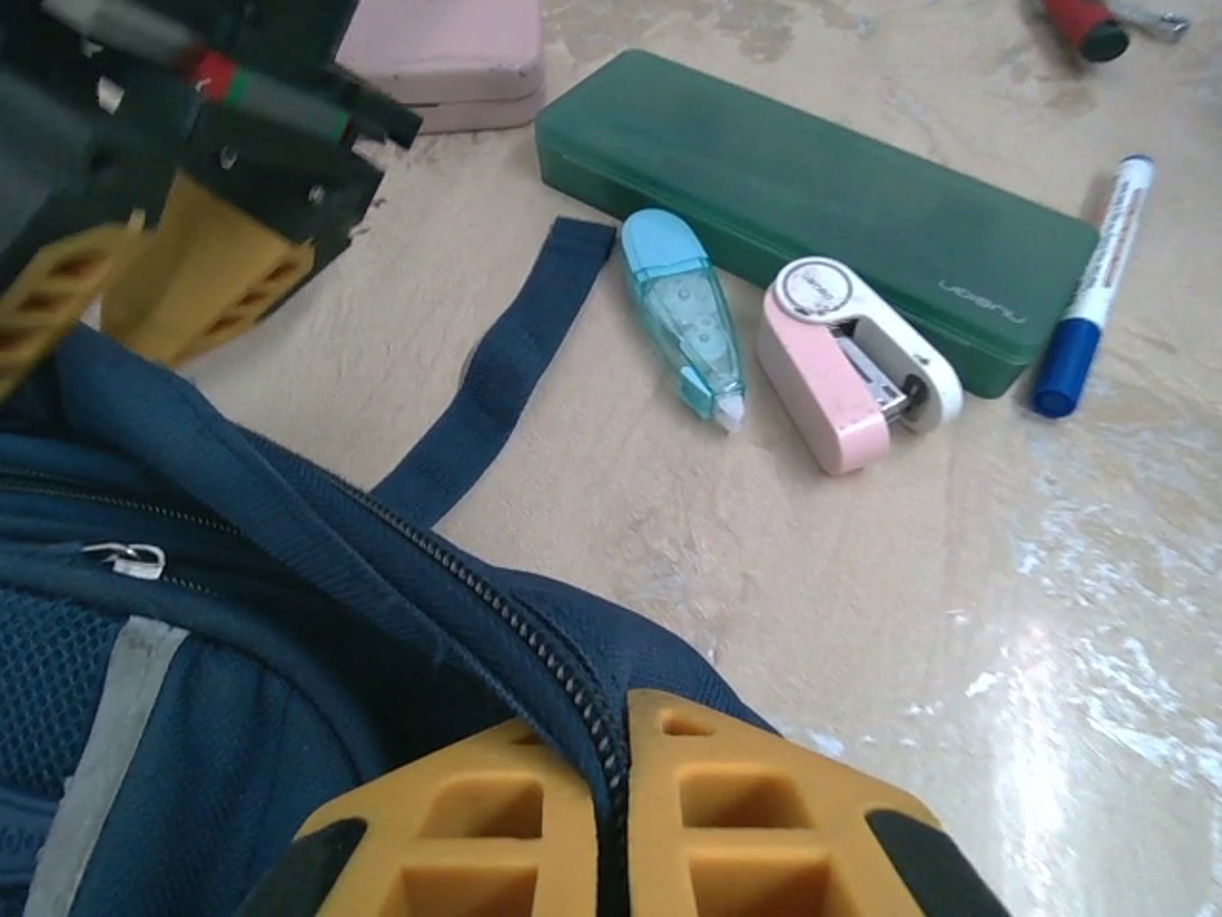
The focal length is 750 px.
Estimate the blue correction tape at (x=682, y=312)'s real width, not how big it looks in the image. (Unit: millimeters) Roughly 28 mm.
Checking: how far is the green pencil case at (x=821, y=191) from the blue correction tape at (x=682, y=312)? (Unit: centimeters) Estimated: 7.1 cm.
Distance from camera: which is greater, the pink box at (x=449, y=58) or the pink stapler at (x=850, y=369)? My answer is the pink box.
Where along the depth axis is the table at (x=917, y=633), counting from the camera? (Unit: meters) Depth: 0.197 m.
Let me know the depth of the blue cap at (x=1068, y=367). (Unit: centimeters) I'd estimate 23.0 cm.
